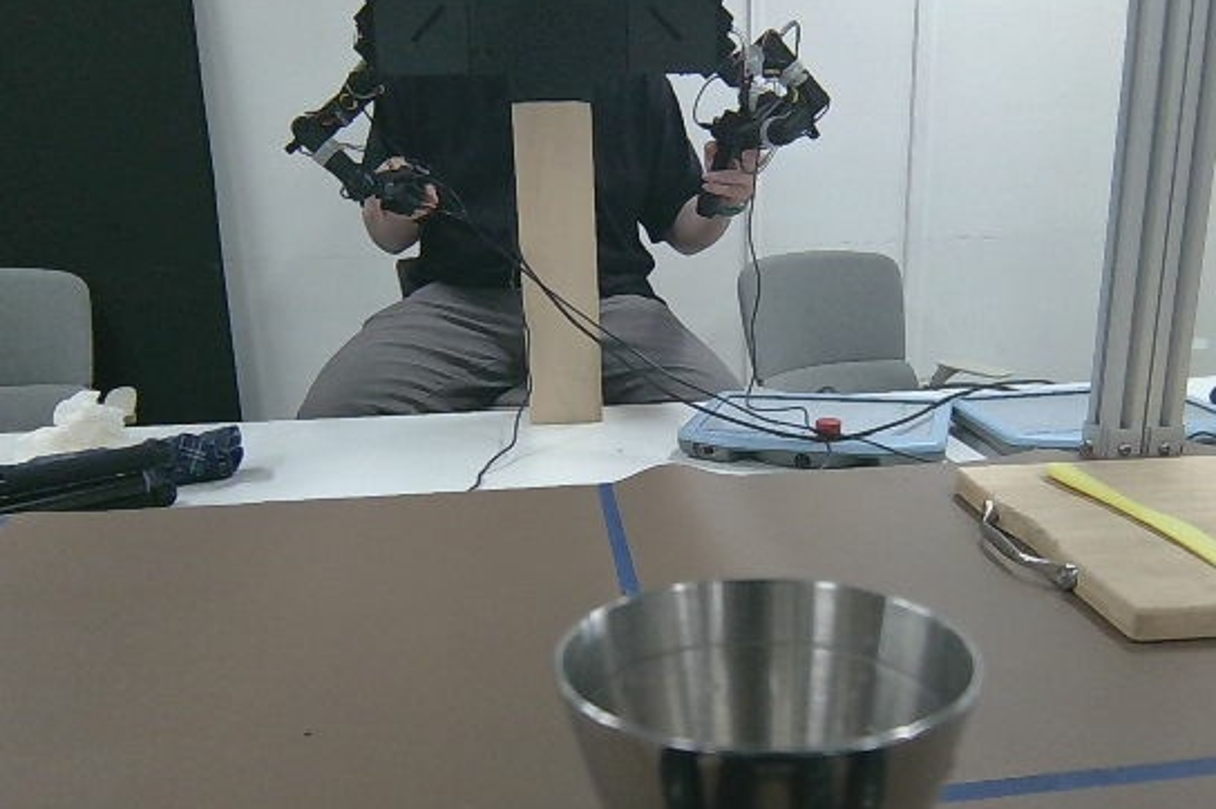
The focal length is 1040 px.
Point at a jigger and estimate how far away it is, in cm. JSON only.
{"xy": [761, 792], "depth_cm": 16.8}
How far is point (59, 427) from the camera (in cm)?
116.8
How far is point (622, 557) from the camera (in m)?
0.611
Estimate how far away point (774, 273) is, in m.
2.190
